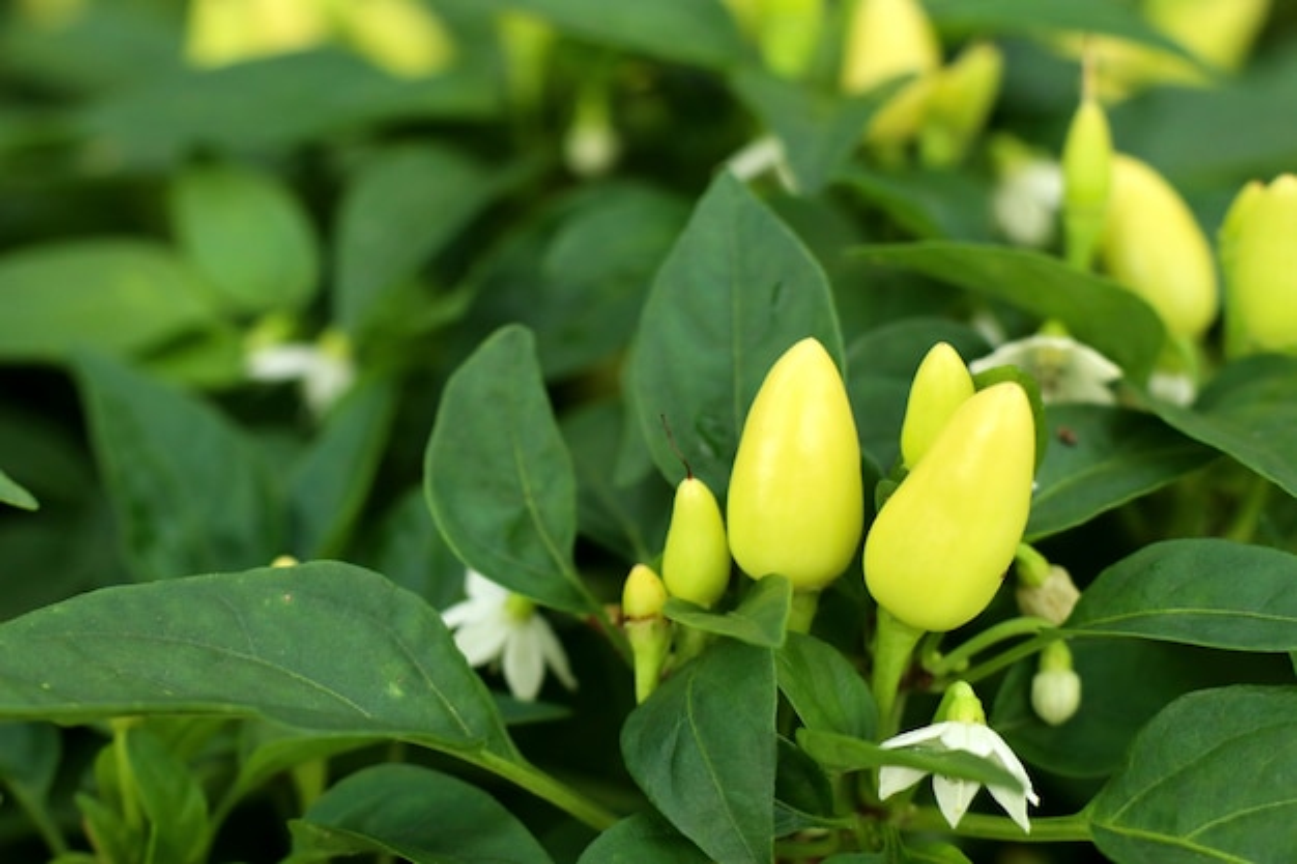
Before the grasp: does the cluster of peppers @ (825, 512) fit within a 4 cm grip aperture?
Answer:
nope
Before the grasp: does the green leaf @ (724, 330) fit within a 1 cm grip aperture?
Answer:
nope
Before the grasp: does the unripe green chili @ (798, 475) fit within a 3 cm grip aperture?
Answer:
yep
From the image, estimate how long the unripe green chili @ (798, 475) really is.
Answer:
about 3.1 cm
